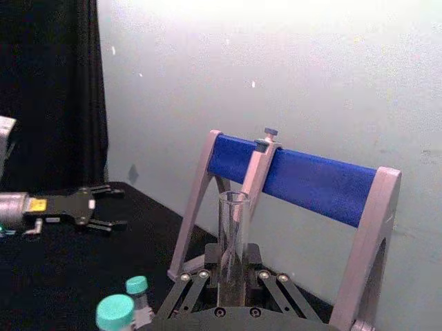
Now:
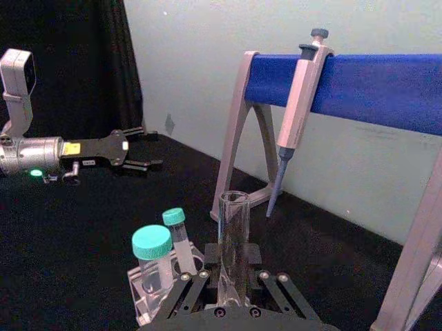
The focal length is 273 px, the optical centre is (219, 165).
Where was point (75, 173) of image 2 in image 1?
[38, 231]
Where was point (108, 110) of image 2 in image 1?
[71, 154]
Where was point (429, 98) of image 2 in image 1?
[348, 196]
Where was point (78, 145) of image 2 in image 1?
[44, 201]
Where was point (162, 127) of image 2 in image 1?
[125, 175]
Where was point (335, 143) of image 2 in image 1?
[284, 213]
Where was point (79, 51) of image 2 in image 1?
[50, 96]
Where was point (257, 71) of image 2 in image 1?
[219, 148]
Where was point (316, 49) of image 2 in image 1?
[268, 144]
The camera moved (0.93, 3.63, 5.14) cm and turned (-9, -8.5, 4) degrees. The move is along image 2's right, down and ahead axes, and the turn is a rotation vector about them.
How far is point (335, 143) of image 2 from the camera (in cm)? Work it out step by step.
In image 1: (284, 213)
Lens distortion: small
Without the rotation = (284, 213) rotated by (9, 8.5, -4) degrees = (329, 165)
Shift in y = 165 − 143 = 22 px
Pixels from centre = 165 − 165 = 0 px
Depth = (focal length × move down − pixels from centre × move ahead) ÷ shift = (273 × 3.63 − 0 × 5.14) ÷ 22 = (990.99 − 0) ÷ 22 = 990.99 ÷ 22 = 45.0 cm
